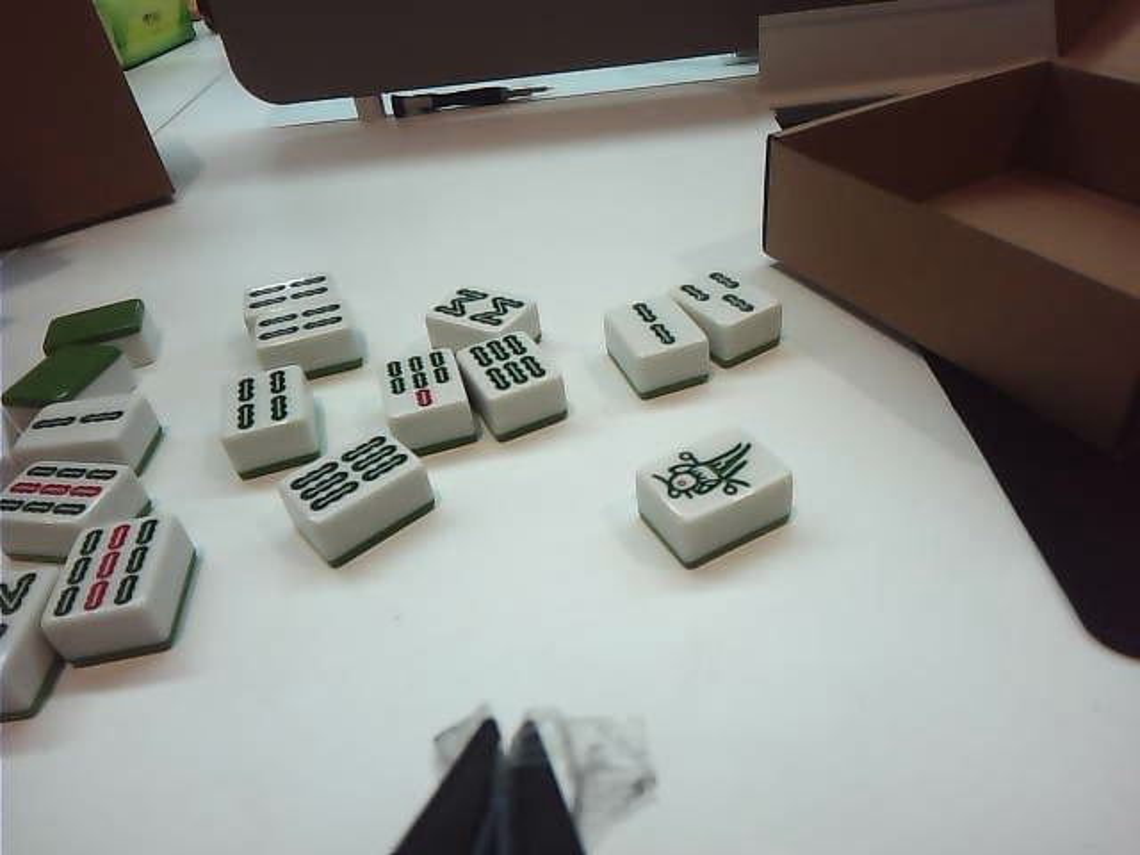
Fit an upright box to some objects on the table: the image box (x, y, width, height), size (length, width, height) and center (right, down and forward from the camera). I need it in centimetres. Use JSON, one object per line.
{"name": "white mahjong tile", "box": [636, 429, 157, 137], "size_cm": [4.5, 3.2, 2.2], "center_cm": [4.8, 2.6, 27.2]}

